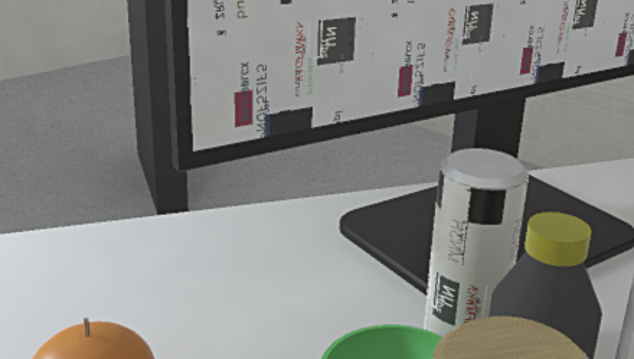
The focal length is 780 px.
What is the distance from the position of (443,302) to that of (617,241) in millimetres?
231

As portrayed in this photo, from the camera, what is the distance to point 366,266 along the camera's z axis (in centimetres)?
60.5

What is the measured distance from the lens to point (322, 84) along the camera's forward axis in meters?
0.492

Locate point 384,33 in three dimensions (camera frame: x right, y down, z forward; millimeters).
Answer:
(44, -94, 504)

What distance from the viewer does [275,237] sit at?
0.644 m

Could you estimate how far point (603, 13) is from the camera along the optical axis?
62.3cm

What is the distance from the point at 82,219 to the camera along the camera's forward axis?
262.7cm

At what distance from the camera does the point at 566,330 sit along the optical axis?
1.166 feet

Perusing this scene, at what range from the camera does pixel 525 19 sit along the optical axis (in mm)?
573

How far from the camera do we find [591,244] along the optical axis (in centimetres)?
62.1

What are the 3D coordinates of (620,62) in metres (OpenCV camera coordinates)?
(0.268, -0.104, 0.662)
